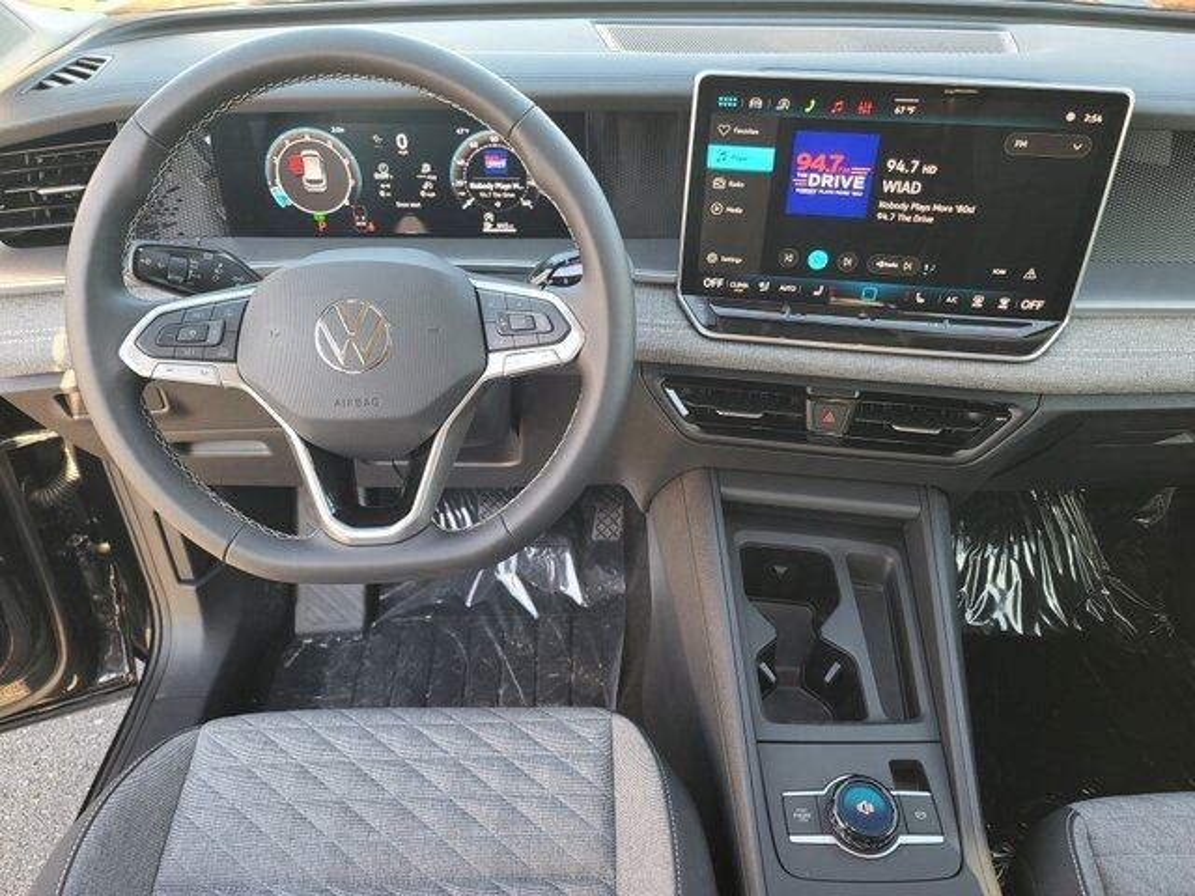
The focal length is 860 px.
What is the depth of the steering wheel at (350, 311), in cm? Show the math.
Endpoints: (64, 311), (637, 311)
True size ≈ 39.2 cm
Size in pixels = 637 - 64 = 573 px
Distance from the camera = focal length · true size / size in pixels = 860 · 39.2 / 573 = 58.8 cm
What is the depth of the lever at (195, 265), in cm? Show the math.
Endpoints: (130, 267), (260, 275)
True size ≈ 9.3 cm
Size in pixels = √((260 - 130)² + (275 - 267)²) = 130 px
Distance from the camera = focal length · true size / size in pixels = 860 · 9.3 / 130 = 61.5 cm
